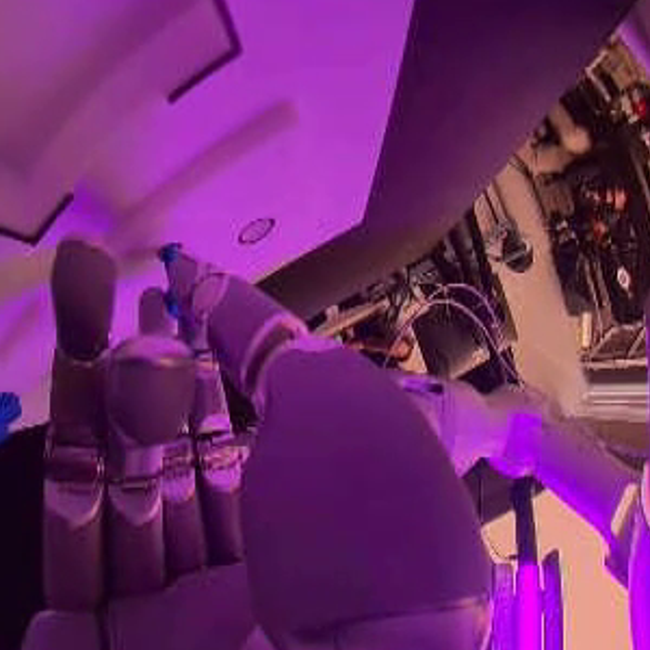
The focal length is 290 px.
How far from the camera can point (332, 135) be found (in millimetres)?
132

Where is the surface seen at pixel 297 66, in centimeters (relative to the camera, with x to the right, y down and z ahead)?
(-0.5, -7.0, 8.7)

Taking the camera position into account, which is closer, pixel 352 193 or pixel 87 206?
pixel 87 206

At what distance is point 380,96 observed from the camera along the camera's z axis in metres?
0.123

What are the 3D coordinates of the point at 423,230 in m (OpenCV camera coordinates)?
(0.152, -0.117, 0.442)

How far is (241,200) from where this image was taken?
0.135m

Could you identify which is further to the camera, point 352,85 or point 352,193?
point 352,193

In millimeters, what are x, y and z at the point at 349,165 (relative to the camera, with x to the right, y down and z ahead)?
(16, -74, 165)

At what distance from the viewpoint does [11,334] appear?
0.089m

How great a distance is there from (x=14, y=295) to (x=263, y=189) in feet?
0.396

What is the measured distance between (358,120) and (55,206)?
0.126 meters

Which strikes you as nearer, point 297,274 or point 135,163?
point 135,163

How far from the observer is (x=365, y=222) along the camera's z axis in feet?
0.895

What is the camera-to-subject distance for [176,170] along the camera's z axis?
89mm

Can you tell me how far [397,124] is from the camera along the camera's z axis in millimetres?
152

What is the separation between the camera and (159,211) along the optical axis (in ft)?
0.332

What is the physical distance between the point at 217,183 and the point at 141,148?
0.043 m

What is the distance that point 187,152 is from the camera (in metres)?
0.087

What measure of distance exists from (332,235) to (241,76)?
7.14 inches

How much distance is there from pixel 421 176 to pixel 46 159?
253 mm

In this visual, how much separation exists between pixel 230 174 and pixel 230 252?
0.063 m

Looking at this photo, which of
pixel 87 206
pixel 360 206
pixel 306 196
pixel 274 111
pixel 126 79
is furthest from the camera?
pixel 360 206

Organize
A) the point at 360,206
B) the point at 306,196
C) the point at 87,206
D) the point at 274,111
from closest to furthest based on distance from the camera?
the point at 87,206 < the point at 274,111 < the point at 306,196 < the point at 360,206
